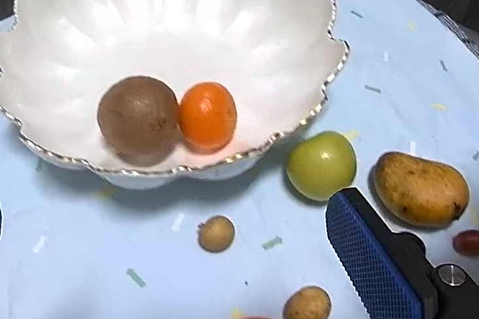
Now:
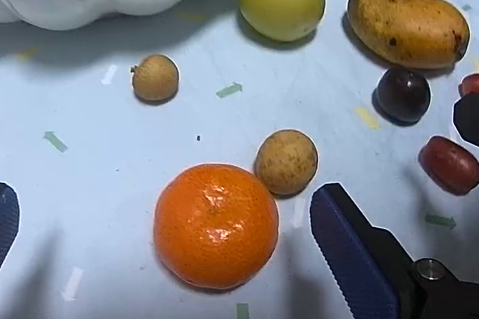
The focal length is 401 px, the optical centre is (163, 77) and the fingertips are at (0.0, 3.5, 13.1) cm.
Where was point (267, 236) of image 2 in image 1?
out of view
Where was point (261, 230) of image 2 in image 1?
out of view
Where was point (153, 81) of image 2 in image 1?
[216, 240]
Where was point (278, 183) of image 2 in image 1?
out of view
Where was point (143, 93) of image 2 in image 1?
[206, 245]
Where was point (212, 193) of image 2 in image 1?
out of view
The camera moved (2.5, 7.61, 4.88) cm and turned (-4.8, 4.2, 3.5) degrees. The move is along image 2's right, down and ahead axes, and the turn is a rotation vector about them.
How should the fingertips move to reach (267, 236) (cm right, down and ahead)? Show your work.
In image 1: out of view, so can't triangulate
Estimated depth ~ 12.4 cm
Right of the camera ~ 3.5 cm
Down from the camera ~ 5.3 cm
From the fingertips = (right, down, depth) - fingertips = (3.5, 5.3, 12.4) - (0.0, 3.5, 13.1) = (3.5, 1.8, -0.7) cm
Between the fingers? maybe
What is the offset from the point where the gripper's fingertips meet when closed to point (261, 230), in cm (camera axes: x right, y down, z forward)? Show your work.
In image 1: out of view, so can't triangulate
Estimated depth ~ 12.3 cm
Right of the camera ~ 3.3 cm
Down from the camera ~ 5.1 cm
From the fingertips = (right, down, depth) - fingertips = (3.3, 5.1, 12.3) - (0.0, 3.5, 13.1) = (3.3, 1.6, -0.8) cm
Between the fingers? maybe
